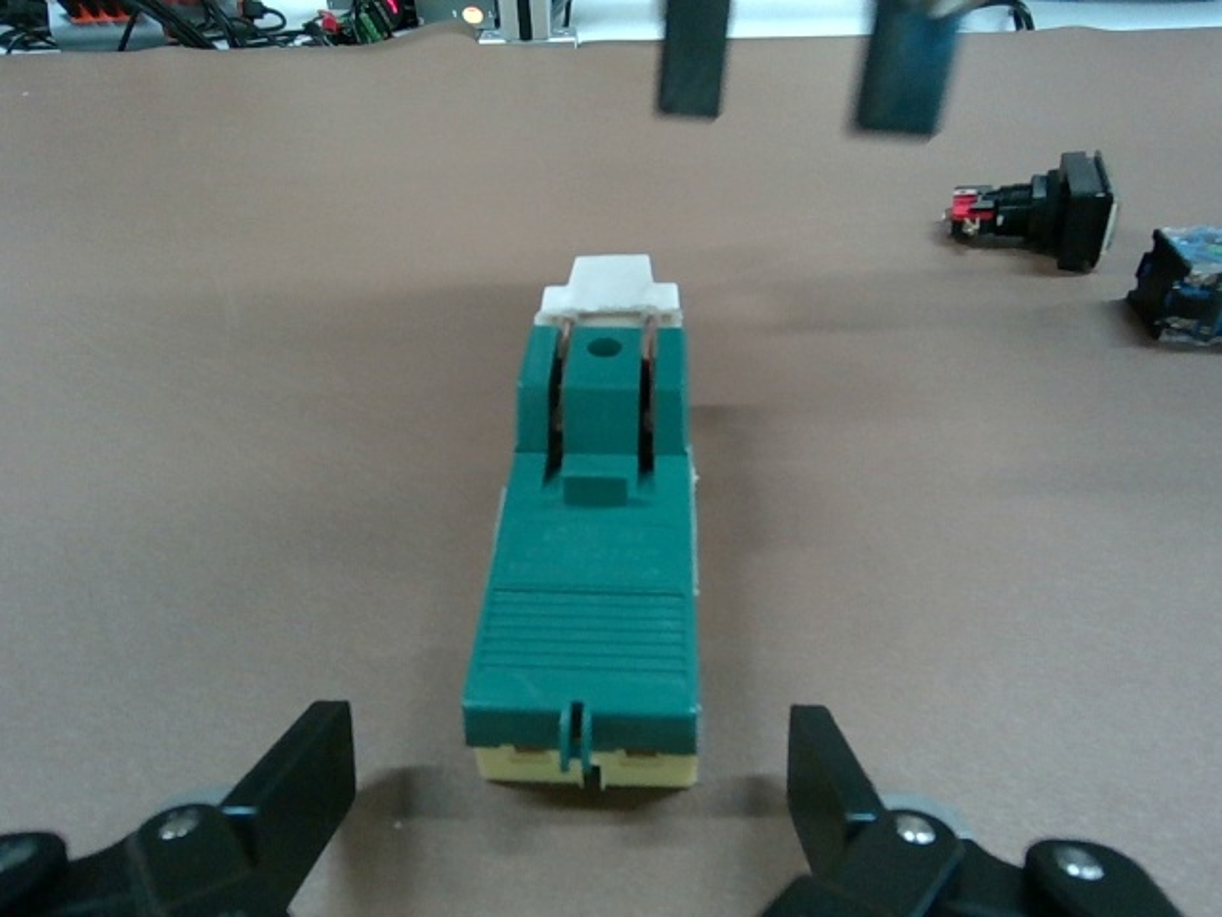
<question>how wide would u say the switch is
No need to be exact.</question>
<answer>I'd say 43 mm.</answer>
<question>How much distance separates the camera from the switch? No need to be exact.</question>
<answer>Looks like 152 mm.</answer>
